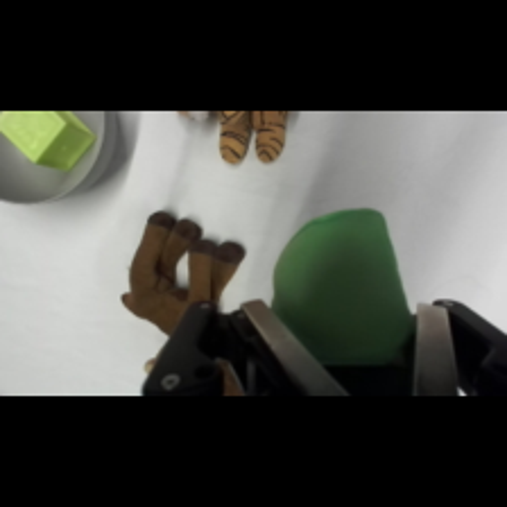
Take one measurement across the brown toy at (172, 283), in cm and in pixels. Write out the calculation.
Real size: about 11.6 cm
Edge pixels: (153, 322), (200, 229)
Size in pixels = sqrt((200 - 153)^2 + (322 - 229)^2) = 104 px
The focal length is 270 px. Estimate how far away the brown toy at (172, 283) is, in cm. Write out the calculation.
Distance from the camera = focal length * real size / size in pixels = 270 * 11.6 / 104 = 30.1 cm
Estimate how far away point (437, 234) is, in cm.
32.3
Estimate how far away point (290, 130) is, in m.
0.313
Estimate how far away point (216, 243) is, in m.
0.335
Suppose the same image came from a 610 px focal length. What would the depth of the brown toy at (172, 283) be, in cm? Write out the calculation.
Distance from the camera = focal length * real size / size in pixels = 610 * 11.6 / 104 = 68.0 cm
